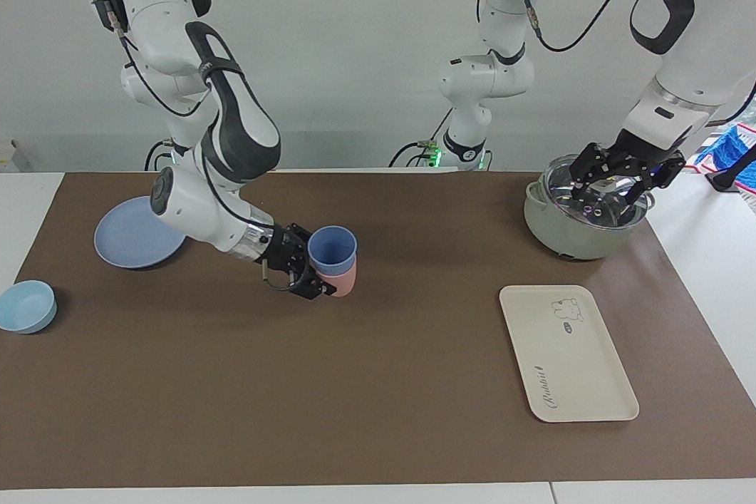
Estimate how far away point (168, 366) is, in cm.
90.4
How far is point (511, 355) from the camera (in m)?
0.926
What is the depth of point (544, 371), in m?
0.907
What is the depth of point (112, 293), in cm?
100.3
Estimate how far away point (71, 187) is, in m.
1.194
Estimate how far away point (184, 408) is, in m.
0.858
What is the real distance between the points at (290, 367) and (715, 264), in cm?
108.0
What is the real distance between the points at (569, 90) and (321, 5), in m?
1.070
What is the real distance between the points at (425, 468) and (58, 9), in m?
1.733
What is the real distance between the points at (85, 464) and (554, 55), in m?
1.933
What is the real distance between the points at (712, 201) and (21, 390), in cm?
176.5
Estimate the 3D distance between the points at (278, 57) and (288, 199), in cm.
73.4
